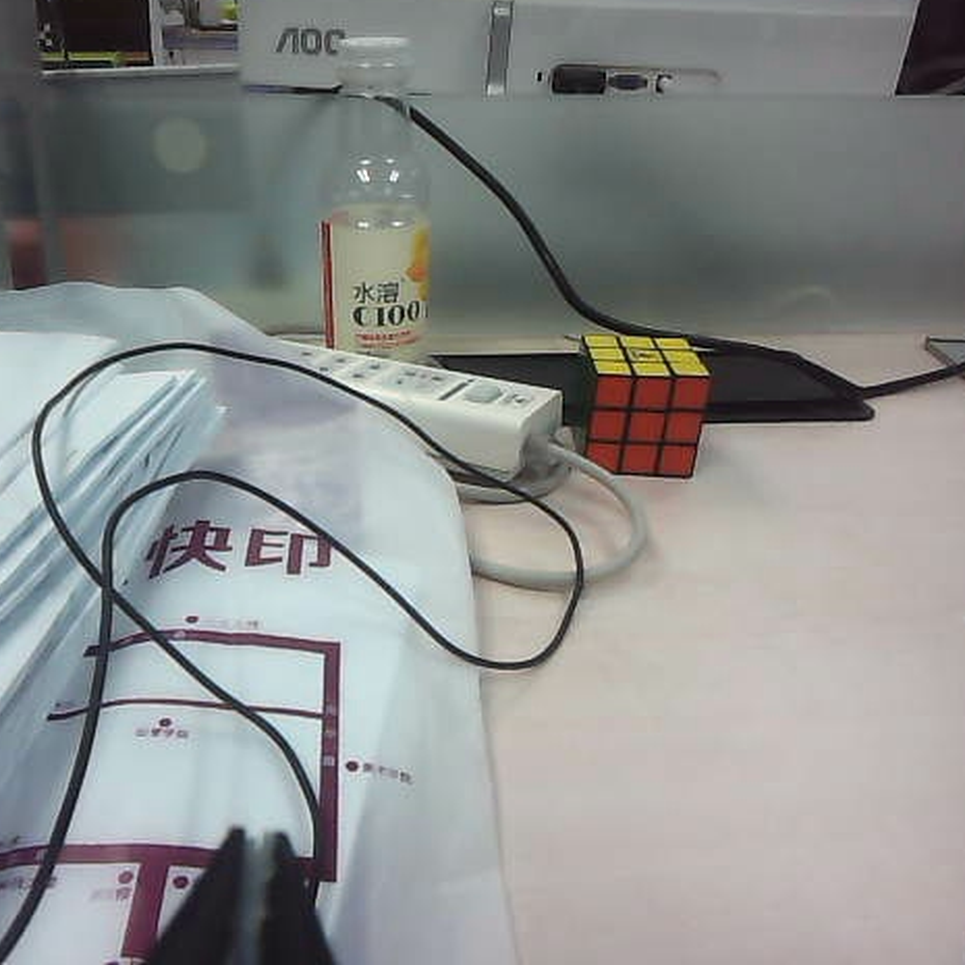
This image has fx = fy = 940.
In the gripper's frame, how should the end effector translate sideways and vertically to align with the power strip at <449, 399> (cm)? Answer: Right 6 cm, down 12 cm.
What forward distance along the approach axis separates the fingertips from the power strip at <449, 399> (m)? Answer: 0.37 m.
